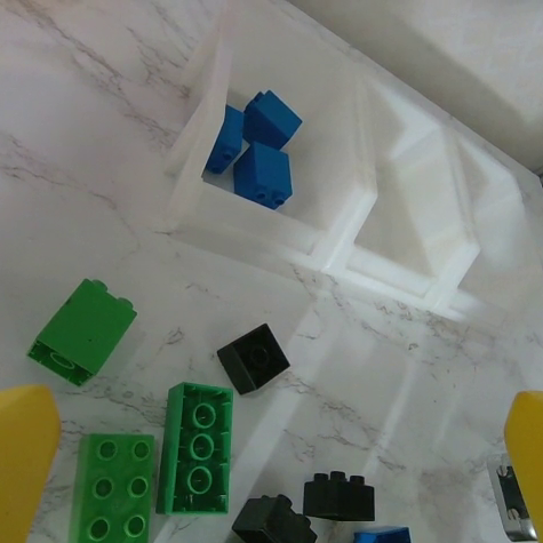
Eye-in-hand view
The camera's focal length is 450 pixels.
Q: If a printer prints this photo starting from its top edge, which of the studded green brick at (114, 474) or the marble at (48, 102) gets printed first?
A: The marble.
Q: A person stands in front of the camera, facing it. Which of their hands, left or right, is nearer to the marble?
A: Right.
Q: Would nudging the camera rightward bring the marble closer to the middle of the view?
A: No.
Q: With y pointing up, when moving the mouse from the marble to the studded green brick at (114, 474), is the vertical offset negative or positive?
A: Negative.
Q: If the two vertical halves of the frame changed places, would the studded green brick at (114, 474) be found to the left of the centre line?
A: No.
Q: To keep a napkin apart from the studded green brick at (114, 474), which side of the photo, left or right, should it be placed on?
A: Right.
